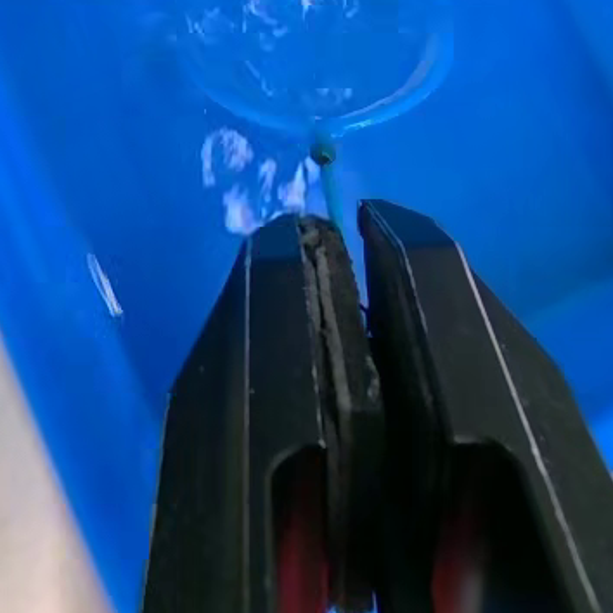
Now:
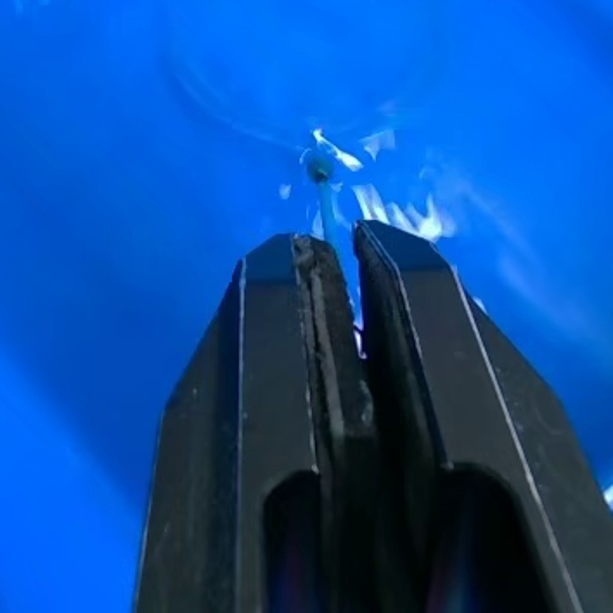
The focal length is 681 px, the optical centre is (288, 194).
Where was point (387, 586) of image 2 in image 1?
on the gripper
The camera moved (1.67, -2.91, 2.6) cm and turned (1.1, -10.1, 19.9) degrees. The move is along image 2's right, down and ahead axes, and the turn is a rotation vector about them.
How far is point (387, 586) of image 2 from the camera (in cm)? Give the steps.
In image 1: it moves with the camera, so can't triangulate
Depth ≈ 6.2 cm
